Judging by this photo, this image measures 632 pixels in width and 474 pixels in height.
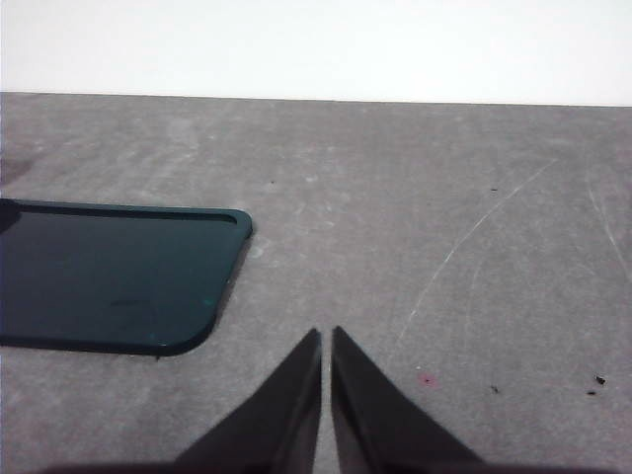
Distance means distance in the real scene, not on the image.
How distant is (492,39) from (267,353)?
0.562 m

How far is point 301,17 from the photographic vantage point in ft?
2.052

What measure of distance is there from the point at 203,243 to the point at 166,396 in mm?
143

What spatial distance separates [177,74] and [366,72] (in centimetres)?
28.7

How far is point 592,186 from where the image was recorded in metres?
0.447

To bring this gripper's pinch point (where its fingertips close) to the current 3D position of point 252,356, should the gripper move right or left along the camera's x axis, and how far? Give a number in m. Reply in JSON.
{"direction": "left", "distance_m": 0.043}

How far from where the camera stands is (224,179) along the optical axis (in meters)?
0.461

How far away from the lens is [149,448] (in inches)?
8.53

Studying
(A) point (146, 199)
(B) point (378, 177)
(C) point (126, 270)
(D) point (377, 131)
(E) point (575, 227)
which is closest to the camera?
(C) point (126, 270)

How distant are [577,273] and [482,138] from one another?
10.61 inches

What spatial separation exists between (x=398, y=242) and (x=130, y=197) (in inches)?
10.13

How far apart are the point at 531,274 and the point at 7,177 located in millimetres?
506

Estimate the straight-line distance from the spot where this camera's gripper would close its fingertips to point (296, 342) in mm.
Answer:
156

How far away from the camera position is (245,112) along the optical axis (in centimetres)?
63.9

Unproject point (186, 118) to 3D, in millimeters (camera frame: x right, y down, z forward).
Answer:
(-190, -163, 618)

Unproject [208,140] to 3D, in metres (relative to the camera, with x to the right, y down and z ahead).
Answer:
(-0.141, -0.117, 0.548)

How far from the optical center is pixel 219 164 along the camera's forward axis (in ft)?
1.613

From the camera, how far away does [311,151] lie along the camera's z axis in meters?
0.522

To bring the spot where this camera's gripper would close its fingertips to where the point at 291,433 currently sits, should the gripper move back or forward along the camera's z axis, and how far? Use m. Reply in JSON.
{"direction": "back", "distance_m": 0.046}

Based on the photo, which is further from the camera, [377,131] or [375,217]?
[377,131]

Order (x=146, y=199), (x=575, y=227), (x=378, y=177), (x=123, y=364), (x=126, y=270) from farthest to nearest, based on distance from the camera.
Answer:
(x=378, y=177), (x=146, y=199), (x=575, y=227), (x=126, y=270), (x=123, y=364)

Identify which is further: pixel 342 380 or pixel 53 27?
pixel 53 27

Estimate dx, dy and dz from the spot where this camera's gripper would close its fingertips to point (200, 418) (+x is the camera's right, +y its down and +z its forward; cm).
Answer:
(-6.4, 6.5, 10.8)

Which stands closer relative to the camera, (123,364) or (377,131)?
(123,364)

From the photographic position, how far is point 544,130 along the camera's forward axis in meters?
0.576

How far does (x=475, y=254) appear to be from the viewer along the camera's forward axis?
13.79 inches

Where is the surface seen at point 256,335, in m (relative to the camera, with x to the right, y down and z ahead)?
(-0.042, 0.062, 0.279)
